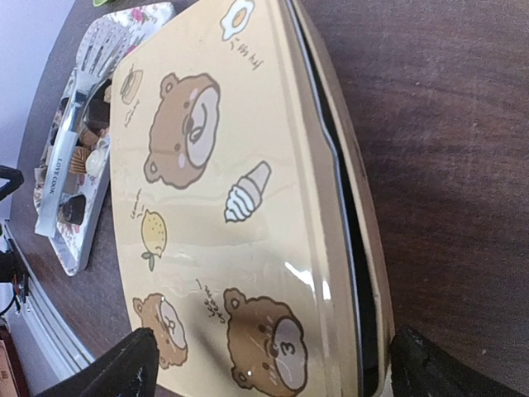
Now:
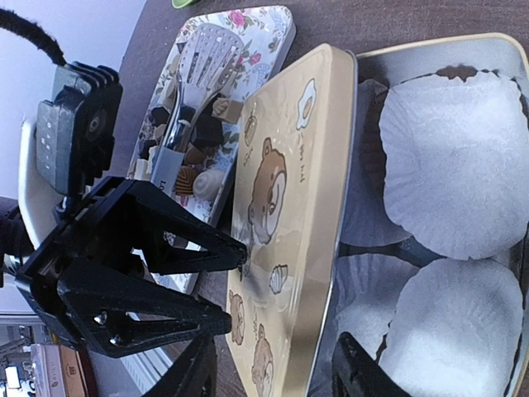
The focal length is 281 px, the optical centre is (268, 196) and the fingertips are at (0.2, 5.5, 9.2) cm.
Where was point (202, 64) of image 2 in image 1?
[94, 54]
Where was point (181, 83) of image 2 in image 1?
[76, 71]
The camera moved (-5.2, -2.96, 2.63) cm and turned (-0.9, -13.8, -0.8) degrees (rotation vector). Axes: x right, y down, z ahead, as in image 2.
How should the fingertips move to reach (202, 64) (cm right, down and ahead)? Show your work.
Match in image 1: (94, 54)
Lens distortion: too large to triangulate
Depth by eye ≈ 20.4 cm
Right of the camera ≈ -5.3 cm
Down from the camera ≈ -10.6 cm
From the fingertips = (right, down, depth) − fingertips = (-5.3, -10.6, 20.4) − (0.2, 5.5, 9.2) = (-5.5, -16.1, 11.2) cm
Between the fingers? no
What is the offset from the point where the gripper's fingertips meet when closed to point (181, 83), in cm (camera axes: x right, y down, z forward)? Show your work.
Match in image 1: (76, 71)
Lens distortion: too large to triangulate
Depth by eye ≈ 20.6 cm
Right of the camera ≈ -7.0 cm
Down from the camera ≈ -9.1 cm
From the fingertips = (right, down, depth) − fingertips = (-7.0, -9.1, 20.6) − (0.2, 5.5, 9.2) = (-7.2, -14.6, 11.4) cm
Between the fingers? no
